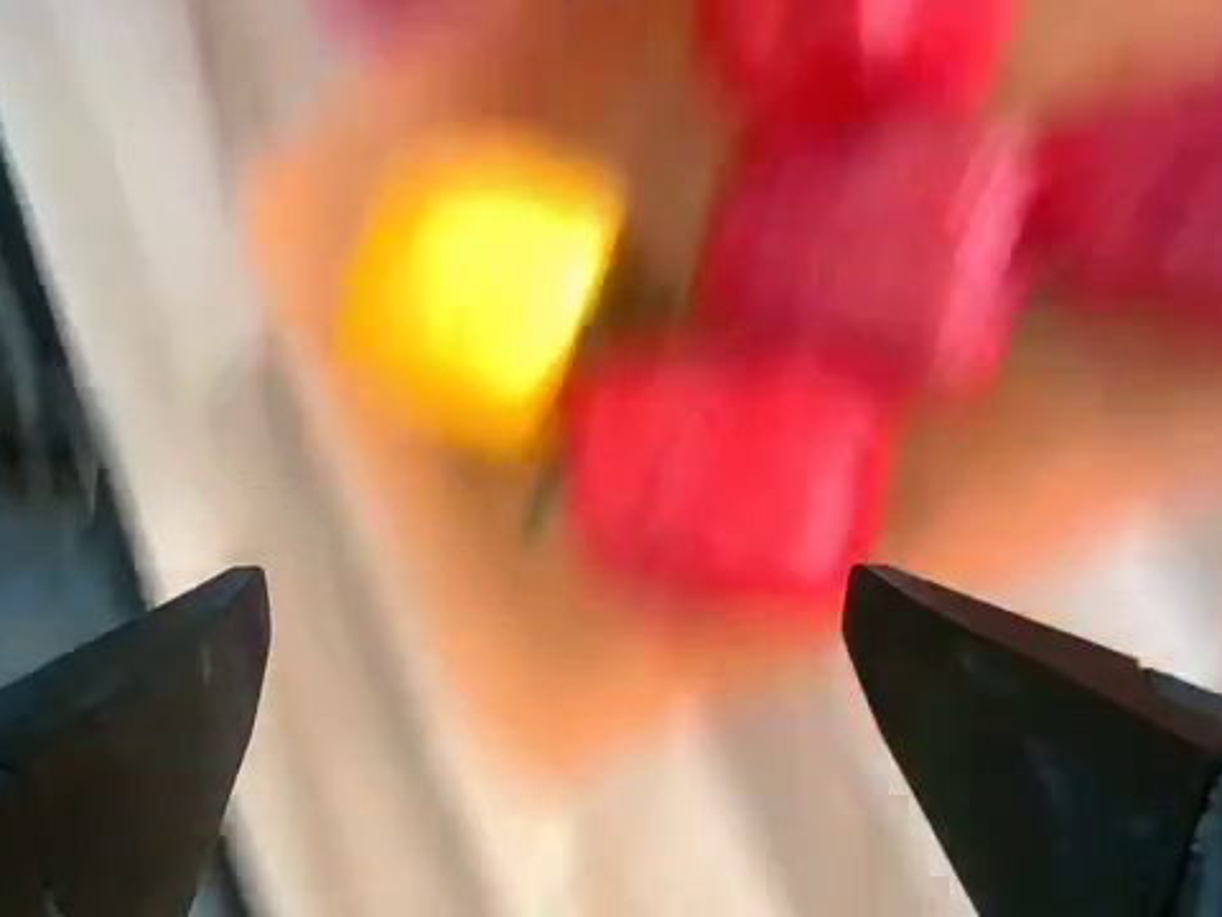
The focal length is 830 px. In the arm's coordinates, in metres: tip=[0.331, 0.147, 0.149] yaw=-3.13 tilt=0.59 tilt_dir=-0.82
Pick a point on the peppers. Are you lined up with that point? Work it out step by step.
Peppers: pixel (737, 472)
Where the gripper would land: (698, 565)
Error right in the picture ≈ 0.008 m
Error up in the picture ≈ 0.021 m
Picture right, in the arm's axes = (cos(yaw), sin(yaw)) = (cos(-3.13), sin(-3.13)) = (-1.000, -0.012)
Picture up, in the arm's axes = (-sin(yaw), cos(yaw)) = (0.012, -1.000)
Move = error right · picture right + error up · picture up = 0.008 · (-1.000, -0.012) + 0.021 · (0.012, -1.000) = (-0.008, -0.021) m
Target = tip + move = (0.331, 0.147) + (-0.008, -0.021) = (0.323, 0.126) m
Distance to move = √((-0.008)² + (-0.021)²) = 0.022 m
Lined up (within 0.02 m)? 0.022 ≥ 0.02, so no
